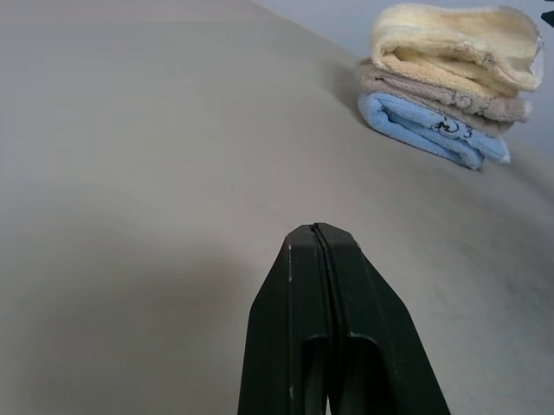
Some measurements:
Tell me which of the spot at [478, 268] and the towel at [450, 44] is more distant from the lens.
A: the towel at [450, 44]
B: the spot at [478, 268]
A
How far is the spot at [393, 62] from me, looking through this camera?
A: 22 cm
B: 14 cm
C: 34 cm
C
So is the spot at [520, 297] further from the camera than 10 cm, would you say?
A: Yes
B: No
A
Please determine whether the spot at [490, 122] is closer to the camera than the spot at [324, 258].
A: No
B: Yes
A
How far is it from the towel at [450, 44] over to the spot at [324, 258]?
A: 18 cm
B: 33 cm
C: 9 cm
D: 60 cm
B
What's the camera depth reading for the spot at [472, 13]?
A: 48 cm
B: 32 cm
B
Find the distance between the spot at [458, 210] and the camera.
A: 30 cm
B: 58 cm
A
